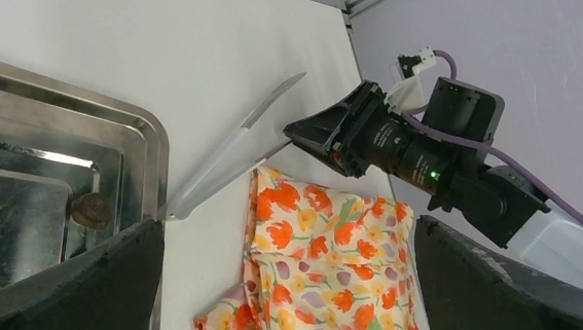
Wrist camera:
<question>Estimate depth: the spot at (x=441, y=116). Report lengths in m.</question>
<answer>0.449 m.</answer>
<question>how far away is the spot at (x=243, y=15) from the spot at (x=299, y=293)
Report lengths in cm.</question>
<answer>36.8 cm.</answer>
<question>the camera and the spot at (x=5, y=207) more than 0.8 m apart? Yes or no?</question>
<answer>No.</answer>
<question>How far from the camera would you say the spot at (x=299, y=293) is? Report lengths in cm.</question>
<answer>53.1 cm.</answer>
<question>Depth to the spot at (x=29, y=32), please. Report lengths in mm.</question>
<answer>385 mm.</answer>
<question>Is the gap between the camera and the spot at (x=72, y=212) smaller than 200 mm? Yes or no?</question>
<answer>No.</answer>
